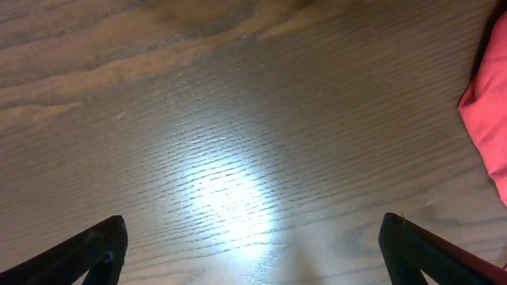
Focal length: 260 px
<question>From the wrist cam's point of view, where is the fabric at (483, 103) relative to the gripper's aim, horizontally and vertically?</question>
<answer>176 millimetres to the right, 17 millimetres up</answer>
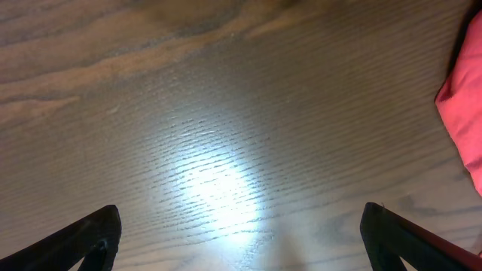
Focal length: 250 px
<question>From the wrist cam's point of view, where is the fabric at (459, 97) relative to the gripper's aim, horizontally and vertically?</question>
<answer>176 millimetres to the right, 18 millimetres up</answer>
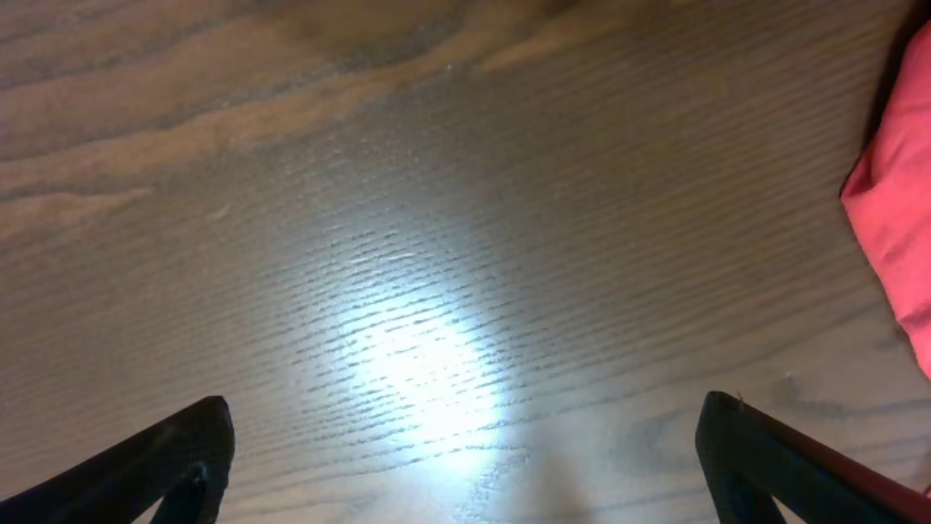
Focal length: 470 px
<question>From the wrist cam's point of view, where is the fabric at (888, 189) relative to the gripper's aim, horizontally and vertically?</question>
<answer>176 millimetres to the right, 17 millimetres up</answer>
